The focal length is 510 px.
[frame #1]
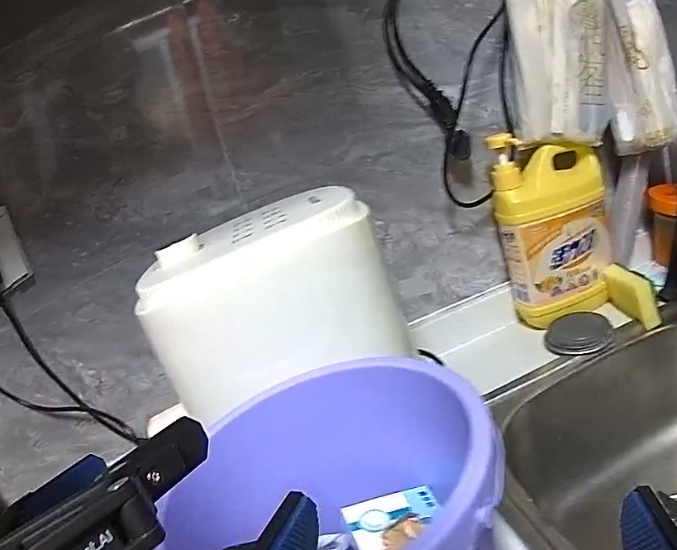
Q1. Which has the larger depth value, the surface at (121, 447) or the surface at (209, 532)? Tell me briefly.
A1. The surface at (121, 447), it's more distant.

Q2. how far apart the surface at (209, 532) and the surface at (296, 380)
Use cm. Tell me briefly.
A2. Around 11.6 cm.

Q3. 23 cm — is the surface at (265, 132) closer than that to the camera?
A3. No.

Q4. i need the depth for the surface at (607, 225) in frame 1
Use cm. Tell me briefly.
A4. Depth: 57.4 cm.

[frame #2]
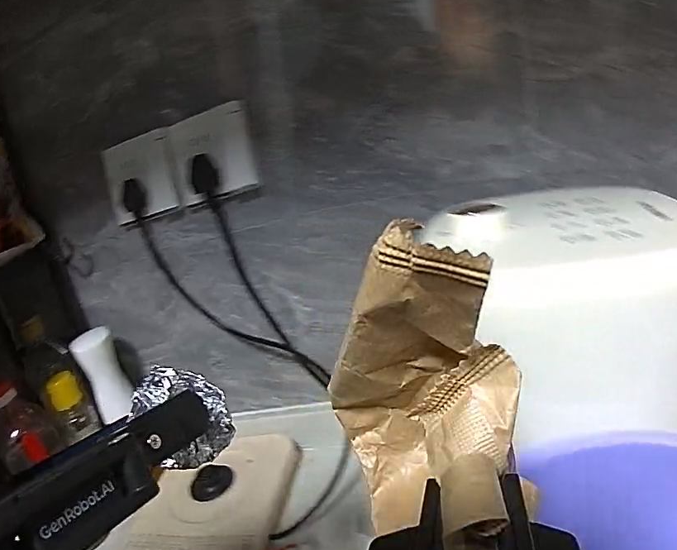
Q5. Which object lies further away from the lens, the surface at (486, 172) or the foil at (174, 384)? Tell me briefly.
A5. That's the surface at (486, 172).

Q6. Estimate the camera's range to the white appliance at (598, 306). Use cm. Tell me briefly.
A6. Approximately 23.2 cm.

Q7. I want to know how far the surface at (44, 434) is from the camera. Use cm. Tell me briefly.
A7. The camera is 48.0 cm from the surface at (44, 434).

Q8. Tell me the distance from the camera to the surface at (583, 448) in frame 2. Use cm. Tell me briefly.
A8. Its depth is about 23.0 cm.

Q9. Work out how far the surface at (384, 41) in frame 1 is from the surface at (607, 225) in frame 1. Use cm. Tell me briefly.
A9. I get 35.5 cm.

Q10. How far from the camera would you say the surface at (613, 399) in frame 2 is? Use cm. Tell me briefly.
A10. Its depth is about 24.3 cm.

